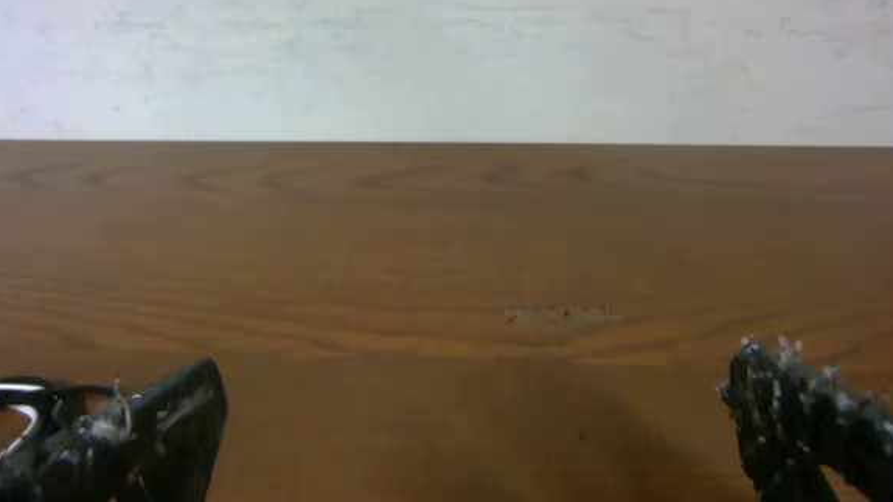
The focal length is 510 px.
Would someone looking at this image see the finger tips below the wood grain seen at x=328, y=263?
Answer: yes
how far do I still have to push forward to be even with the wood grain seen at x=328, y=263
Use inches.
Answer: about 11.2in
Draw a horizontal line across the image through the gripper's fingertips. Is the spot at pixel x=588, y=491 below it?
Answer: yes
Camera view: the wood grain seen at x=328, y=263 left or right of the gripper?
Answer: left
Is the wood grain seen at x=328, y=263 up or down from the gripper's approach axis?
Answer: down
